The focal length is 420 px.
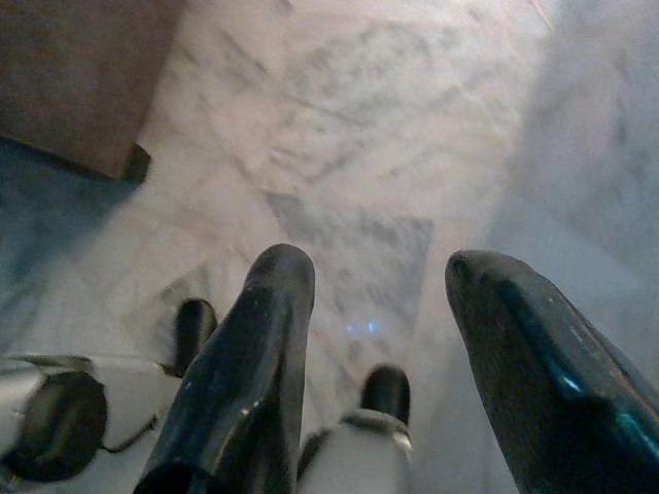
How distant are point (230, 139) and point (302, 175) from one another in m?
0.14

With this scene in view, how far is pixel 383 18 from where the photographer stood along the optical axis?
0.69m

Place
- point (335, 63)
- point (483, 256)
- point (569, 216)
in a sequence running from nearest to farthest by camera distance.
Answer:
point (483, 256), point (569, 216), point (335, 63)

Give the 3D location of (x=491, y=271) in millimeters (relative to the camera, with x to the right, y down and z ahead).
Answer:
(32, 6, 82)

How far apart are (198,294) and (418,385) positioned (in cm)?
38.0

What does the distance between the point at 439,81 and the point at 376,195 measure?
20.9cm

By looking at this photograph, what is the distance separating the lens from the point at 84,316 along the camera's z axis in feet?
2.37

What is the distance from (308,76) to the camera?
0.70 m

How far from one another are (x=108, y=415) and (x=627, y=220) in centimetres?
70.5

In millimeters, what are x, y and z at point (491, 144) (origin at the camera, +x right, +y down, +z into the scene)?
(251, -153, 644)

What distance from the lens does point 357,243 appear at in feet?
2.17

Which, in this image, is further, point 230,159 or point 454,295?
point 230,159

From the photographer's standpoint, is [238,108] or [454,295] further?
[238,108]

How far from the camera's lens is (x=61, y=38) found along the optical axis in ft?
1.41

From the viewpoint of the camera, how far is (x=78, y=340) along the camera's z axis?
2.354ft

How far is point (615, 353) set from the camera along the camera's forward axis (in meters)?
0.07

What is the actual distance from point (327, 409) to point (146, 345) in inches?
12.59

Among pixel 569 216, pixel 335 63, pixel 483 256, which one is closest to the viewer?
pixel 483 256

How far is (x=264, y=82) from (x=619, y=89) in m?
0.56

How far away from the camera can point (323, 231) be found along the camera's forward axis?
672mm

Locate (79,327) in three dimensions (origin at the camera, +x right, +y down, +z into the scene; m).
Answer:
(-0.435, 0.147, 0.720)

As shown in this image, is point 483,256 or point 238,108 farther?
point 238,108

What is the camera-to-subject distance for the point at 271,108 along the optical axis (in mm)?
706
